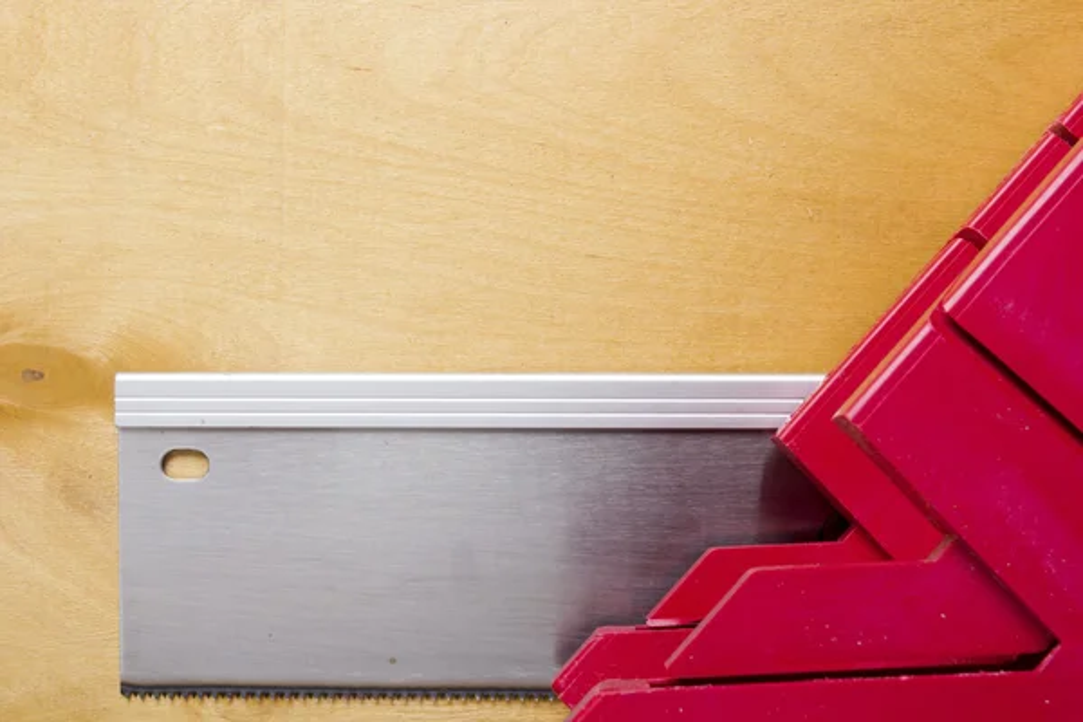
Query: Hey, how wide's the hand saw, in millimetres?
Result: 106
